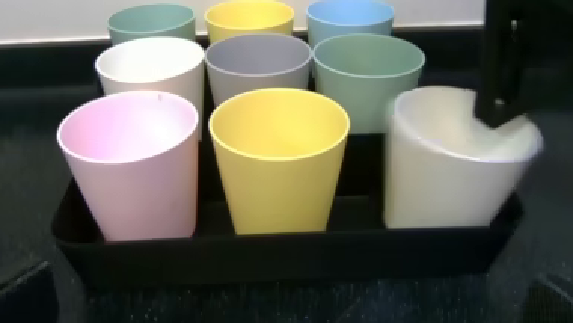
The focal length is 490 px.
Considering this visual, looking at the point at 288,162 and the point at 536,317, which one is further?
the point at 288,162

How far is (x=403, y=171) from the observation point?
0.885 ft

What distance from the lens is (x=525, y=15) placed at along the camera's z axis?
22.3 cm

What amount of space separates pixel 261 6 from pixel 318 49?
0.12m

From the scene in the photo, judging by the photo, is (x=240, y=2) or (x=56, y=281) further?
(x=240, y=2)

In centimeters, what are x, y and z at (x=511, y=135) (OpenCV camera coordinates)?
(11.8, -1.4, 26.1)

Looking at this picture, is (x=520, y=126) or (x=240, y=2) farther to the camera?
(x=240, y=2)

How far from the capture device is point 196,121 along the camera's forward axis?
0.27 metres

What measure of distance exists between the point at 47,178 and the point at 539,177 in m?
0.38

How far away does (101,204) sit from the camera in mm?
253

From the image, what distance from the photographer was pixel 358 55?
391mm

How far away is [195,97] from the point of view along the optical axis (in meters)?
0.34

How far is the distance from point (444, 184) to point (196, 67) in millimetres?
183

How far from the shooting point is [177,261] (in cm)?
26.5

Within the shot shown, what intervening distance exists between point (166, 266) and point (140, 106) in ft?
0.31

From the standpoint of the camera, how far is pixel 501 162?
241 millimetres

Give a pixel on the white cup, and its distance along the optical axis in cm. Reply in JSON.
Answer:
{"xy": [451, 168], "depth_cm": 24.7}

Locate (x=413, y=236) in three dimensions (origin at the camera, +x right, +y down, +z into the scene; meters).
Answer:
(0.067, 0.039, 0.264)
